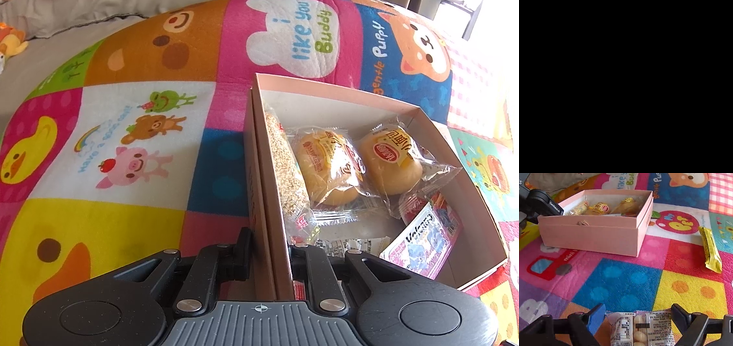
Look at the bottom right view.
(1) Does the gap between the lens and the play mat at (635, 279) exceed 30 cm? Reply YES or NO.
Solution: NO
(2) Estimate how far from the lens the yellow snack bar at (710, 248) is. Use centimeters.
Solution: 22.9
(3) Let me know the depth of the pink cardboard box at (595, 235). Use centimeters.
Solution: 23.8
(4) Give me the depth of point (591, 202). Use centimeters.
Solution: 39.8
